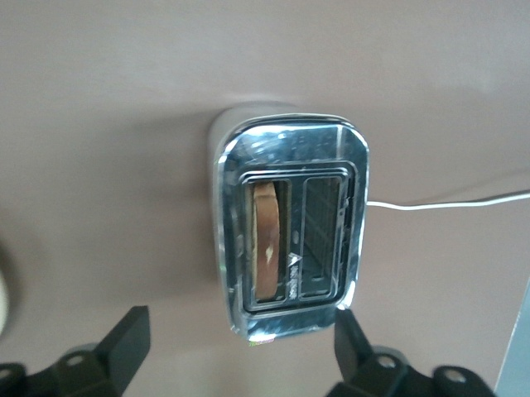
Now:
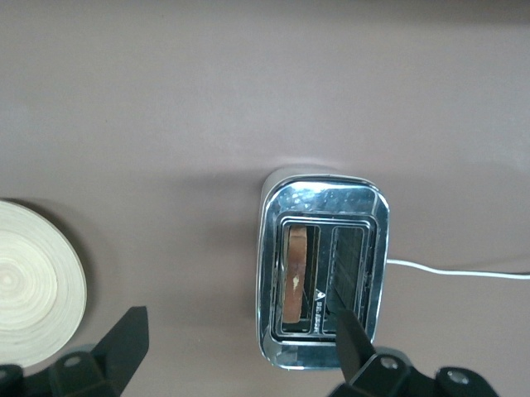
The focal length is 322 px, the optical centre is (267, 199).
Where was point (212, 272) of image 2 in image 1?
[162, 240]
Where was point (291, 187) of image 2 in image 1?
[249, 134]
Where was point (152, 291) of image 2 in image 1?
[93, 271]
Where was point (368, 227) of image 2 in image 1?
[345, 174]
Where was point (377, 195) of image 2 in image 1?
[355, 135]
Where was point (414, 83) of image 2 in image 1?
out of view
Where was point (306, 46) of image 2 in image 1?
out of view
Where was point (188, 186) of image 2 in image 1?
[115, 141]
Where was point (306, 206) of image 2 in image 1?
[271, 156]
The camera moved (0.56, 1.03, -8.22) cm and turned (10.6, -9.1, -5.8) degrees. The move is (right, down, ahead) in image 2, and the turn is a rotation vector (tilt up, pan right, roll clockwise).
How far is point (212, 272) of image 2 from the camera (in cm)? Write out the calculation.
Match in image 1: (162, 240)
Lens distortion: small
Corrected for the turn = (162, 240) rotated by (-10.6, 9.1, 5.8) degrees = (207, 291)
Shift in y = 291 - 272 = 19 px
Pixels from centre = 291 - 199 = 92 px
Depth = (focal length · move down - pixels from centre · move ahead) / shift = (322 · 1.03 - 92 · (-8.22)) / 19 = (331.66 - (-756.24)) / 19 = 1087.9 / 19 = 57.3 cm
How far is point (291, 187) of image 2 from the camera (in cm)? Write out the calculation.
Match in image 1: (249, 134)
Lens distortion: small
Corrected for the turn = (249, 134) rotated by (-10.6, 9.1, 5.8) degrees = (304, 195)
Shift in x = 304 - 291 = 13 px
Pixels from centre = 304 - 267 = 37 px
Depth = (focal length · move right - pixels from centre · move ahead) / shift = (322 · 0.56 - 37 · (-8.22)) / 13 = (180.32 - (-304.14)) / 13 = 484.46 / 13 = 37.3 cm
